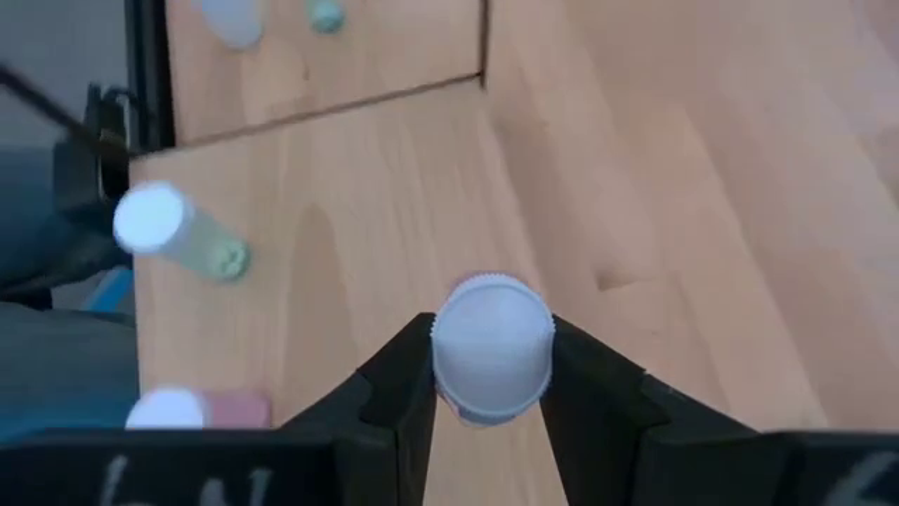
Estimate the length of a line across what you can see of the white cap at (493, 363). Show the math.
Real size ≈ 2.9 cm
Endpoints: (493, 274), (493, 423)
Size in pixels = 423 - 274 = 149 px
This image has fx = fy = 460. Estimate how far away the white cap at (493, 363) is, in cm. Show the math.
Depth = focal length × real size / size in pixels = 460 × 2.9 / 149 = 9.0 cm
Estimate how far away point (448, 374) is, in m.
0.089
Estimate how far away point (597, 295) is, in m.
0.262
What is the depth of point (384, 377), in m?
0.071
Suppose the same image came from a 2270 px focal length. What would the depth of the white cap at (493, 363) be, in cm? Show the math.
Depth = focal length × real size / size in pixels = 2270 × 2.9 / 149 = 44.2 cm
